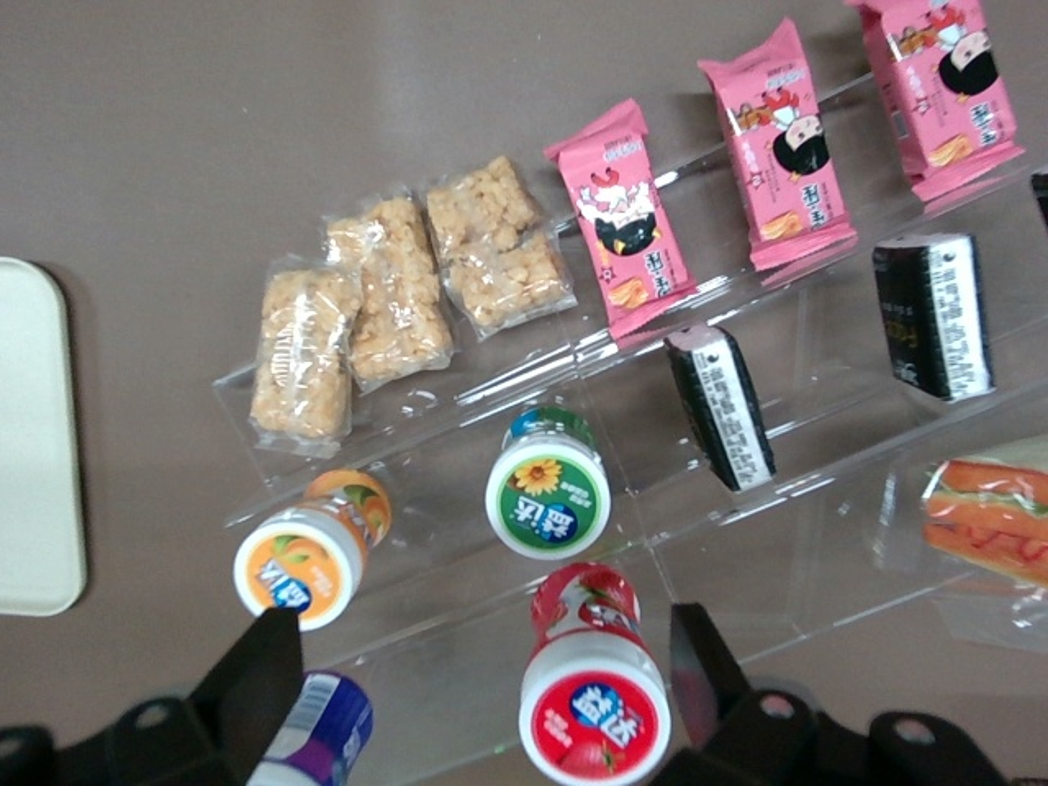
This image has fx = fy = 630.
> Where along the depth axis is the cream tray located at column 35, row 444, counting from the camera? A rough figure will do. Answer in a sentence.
I'd estimate 46 cm.
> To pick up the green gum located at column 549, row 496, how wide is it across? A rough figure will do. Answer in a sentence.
My estimate is 5 cm.
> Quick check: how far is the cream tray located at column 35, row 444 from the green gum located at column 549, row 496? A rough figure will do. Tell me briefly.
Best guess: 41 cm.
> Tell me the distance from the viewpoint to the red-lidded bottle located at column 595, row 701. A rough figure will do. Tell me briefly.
Estimated at 22 cm.
